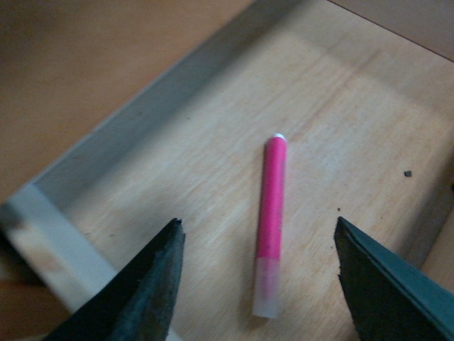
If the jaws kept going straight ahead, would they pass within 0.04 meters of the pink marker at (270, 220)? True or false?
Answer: false
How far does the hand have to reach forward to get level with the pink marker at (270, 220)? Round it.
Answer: 0.07 meters or so.
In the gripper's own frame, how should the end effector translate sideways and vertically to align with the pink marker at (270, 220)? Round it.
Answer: Shift 0.02 meters to the right and 0.06 meters down.
